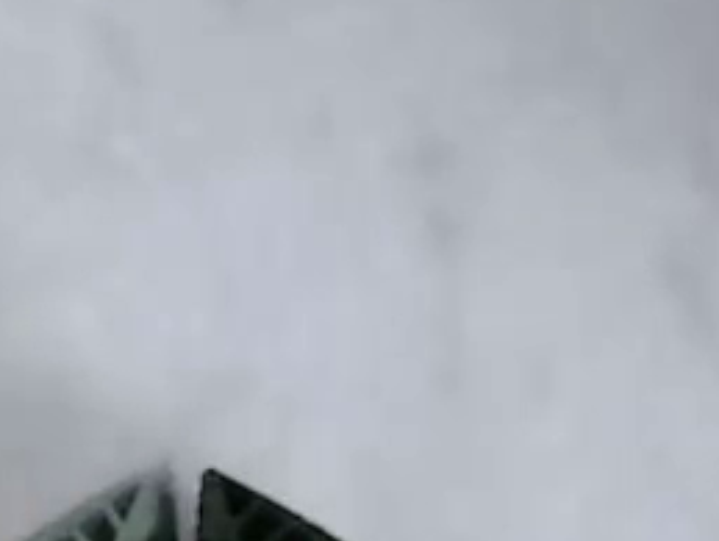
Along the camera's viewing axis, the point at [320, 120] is 15cm out.
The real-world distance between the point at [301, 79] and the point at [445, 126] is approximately 2cm.
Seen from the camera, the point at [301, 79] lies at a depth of 15cm.
